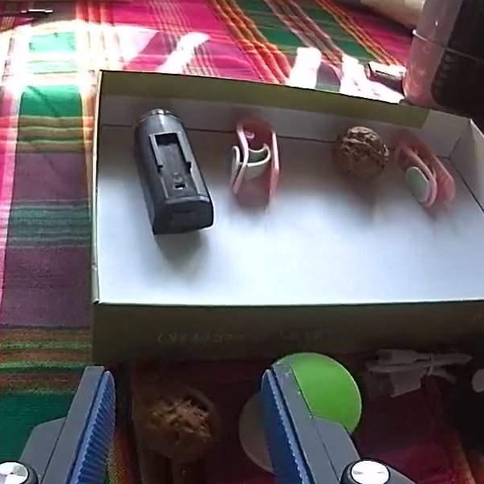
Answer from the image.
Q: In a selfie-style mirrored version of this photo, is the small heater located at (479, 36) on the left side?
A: yes
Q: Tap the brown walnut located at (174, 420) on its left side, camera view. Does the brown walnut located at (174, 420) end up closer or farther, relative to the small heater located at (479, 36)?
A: closer
